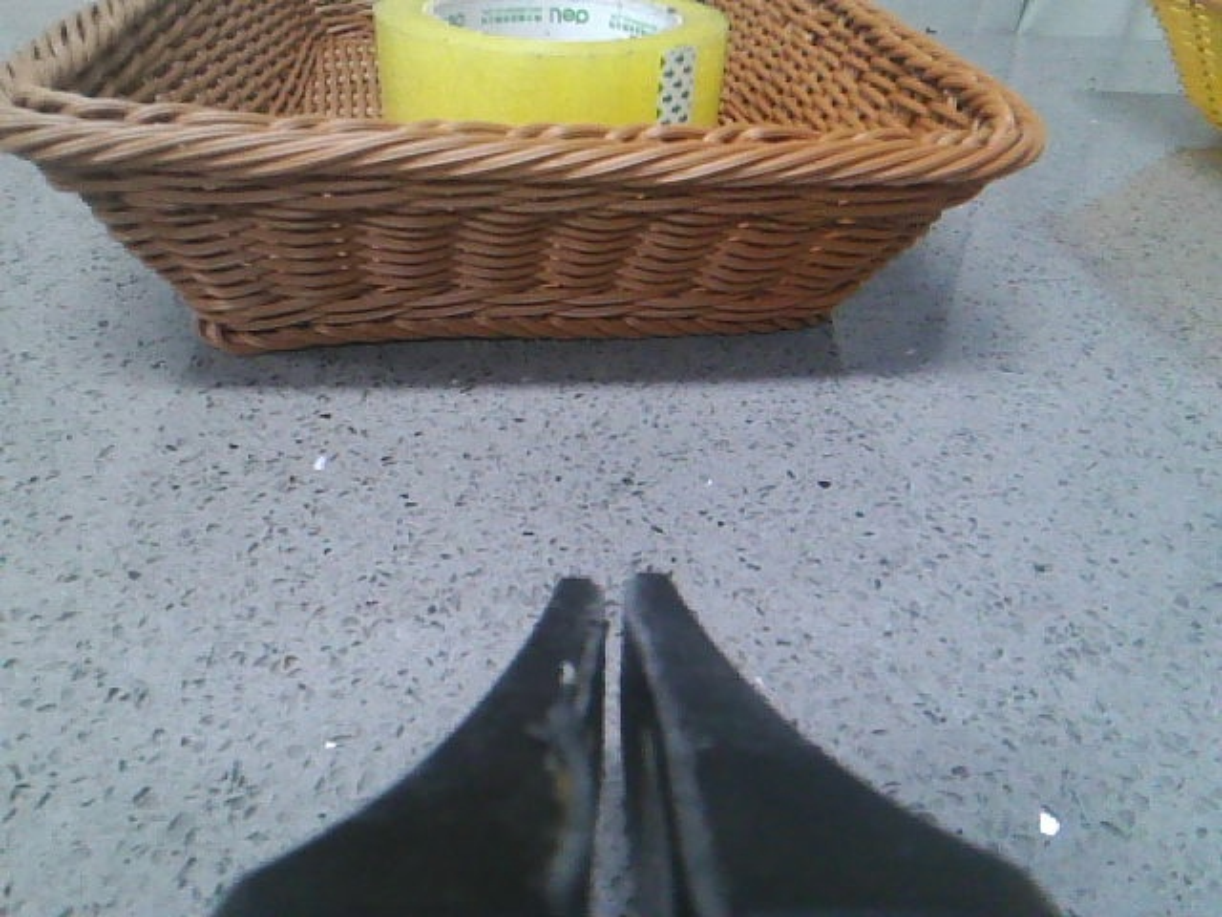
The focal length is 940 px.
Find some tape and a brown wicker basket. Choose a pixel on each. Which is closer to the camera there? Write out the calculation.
Tape: pixel (506, 62), depth ≈ 25.5 cm
Brown wicker basket: pixel (214, 125), depth ≈ 18.4 cm
Compare the depths: 18.4 < 25.5
Answer: brown wicker basket
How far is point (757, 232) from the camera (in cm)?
22.5
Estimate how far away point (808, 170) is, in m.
0.20
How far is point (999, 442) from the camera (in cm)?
23.3
